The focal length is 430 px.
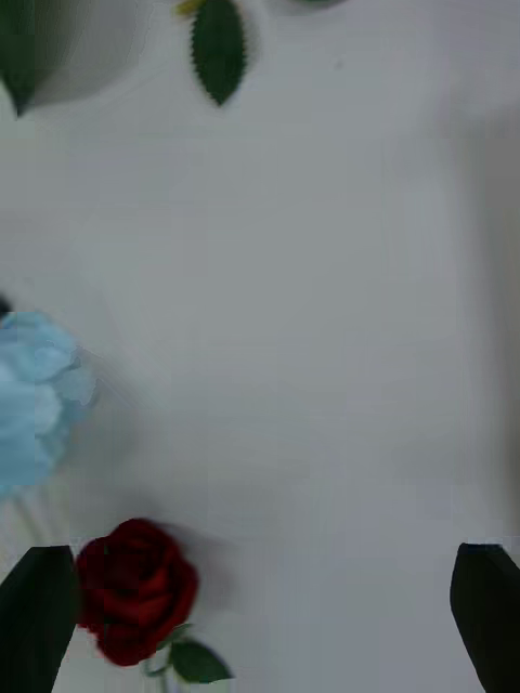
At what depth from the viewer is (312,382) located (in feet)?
0.831

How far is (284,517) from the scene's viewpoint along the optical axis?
0.289m

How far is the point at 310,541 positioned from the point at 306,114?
26.2 cm

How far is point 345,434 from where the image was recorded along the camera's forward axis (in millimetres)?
259

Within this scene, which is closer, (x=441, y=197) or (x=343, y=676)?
(x=441, y=197)

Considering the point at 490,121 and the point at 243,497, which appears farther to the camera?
the point at 243,497

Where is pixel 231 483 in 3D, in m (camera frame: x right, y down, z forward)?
(-0.016, 0.093, 0.292)

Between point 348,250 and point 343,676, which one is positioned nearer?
point 348,250

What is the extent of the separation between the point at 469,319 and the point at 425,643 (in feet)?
0.760

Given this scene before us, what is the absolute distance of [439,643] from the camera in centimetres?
28.9

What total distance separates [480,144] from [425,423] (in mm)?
146

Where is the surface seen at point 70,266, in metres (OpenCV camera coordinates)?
(-0.118, -0.052, 0.272)

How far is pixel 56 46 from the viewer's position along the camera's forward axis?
229mm

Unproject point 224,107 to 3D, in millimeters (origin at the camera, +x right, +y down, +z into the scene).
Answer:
(-15, -125, 219)

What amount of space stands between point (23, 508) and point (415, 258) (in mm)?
359

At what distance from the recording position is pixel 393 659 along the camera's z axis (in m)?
0.304

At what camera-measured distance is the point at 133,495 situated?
31.8 centimetres

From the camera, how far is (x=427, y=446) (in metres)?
0.247

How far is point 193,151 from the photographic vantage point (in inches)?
9.05

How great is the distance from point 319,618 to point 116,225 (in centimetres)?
30.7

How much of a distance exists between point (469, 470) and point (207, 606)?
0.752 ft
